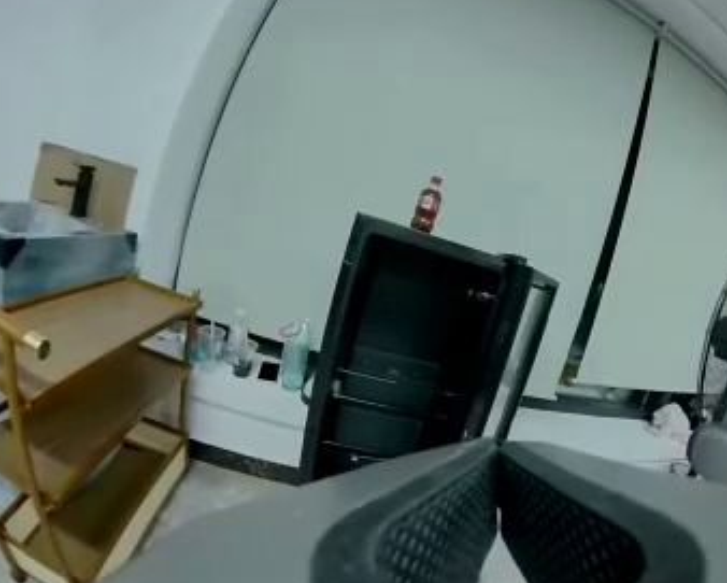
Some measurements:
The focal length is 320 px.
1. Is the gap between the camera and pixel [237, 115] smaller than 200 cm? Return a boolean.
True
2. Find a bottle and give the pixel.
[429, 203]
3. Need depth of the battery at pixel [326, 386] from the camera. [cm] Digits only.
No battery visible.
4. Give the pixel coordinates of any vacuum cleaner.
Not in view.
